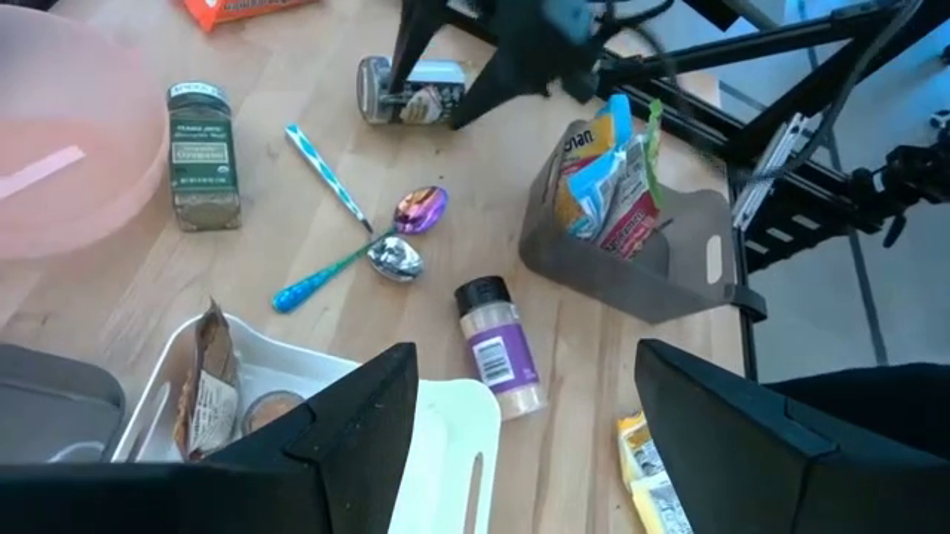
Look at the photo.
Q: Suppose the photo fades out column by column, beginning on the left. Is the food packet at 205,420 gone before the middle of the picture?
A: yes
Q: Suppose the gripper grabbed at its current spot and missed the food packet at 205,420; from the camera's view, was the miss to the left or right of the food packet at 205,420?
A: right
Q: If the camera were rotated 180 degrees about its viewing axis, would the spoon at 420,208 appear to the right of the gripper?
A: yes
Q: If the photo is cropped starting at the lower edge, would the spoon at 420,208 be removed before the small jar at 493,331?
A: no
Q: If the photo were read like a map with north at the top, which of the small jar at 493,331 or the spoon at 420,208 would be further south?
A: the small jar
